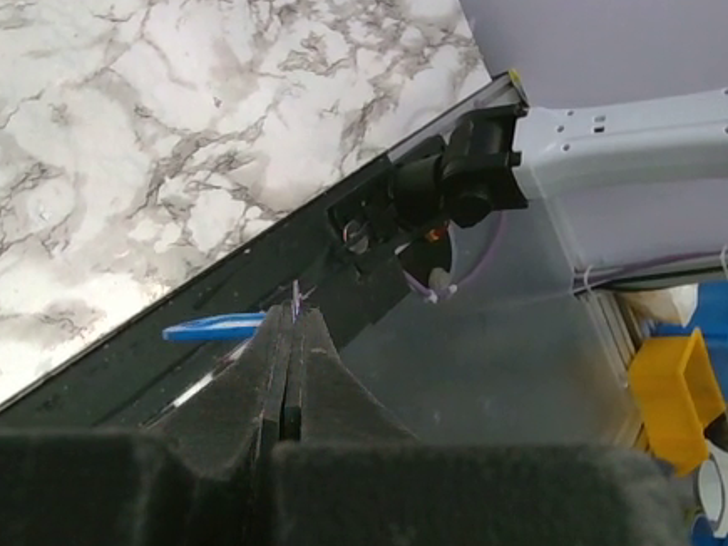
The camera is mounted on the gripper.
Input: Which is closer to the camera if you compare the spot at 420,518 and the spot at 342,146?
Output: spot at 420,518
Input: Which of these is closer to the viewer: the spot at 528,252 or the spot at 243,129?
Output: spot at 243,129
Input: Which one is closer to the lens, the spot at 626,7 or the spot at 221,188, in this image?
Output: spot at 221,188
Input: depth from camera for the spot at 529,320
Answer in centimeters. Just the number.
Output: 80.9
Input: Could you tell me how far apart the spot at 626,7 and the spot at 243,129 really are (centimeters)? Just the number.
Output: 47.8
